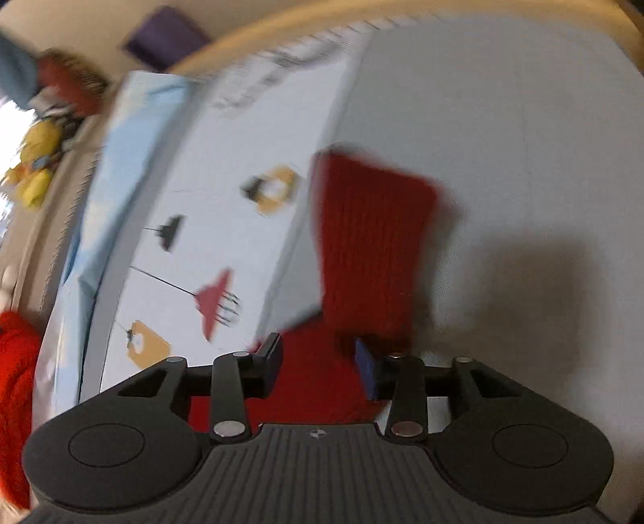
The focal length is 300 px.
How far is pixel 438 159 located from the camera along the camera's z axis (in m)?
0.223

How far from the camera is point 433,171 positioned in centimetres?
22.3

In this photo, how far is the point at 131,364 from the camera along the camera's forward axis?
356 millimetres

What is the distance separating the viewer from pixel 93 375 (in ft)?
1.388

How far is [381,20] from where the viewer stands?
0.324 meters

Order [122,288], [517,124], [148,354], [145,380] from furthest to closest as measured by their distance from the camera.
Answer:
[122,288]
[148,354]
[517,124]
[145,380]

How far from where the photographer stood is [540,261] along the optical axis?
16.3cm

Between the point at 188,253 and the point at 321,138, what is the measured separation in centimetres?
21.0

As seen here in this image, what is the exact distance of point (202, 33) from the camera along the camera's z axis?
82.3 centimetres

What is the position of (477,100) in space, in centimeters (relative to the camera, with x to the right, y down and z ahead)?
(14.6, -15.7, 21.9)

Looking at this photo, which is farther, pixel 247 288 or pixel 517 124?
pixel 247 288

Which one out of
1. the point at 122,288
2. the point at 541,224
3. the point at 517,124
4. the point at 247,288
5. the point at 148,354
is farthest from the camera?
the point at 122,288

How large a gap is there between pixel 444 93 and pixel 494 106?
0.052m

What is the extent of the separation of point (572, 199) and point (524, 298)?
0.088 m

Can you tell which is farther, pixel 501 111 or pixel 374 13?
pixel 374 13

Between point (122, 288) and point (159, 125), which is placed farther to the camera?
point (159, 125)

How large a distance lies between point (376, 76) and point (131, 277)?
45.6 cm

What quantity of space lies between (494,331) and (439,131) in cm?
17.3

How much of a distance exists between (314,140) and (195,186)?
0.197 meters

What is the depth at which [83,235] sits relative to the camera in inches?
21.82

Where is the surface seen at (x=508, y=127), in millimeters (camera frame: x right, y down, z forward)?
(161, -121, 198)

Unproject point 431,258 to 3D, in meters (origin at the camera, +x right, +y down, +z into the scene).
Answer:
(0.079, -0.009, 0.204)

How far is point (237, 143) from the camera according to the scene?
1.233 ft
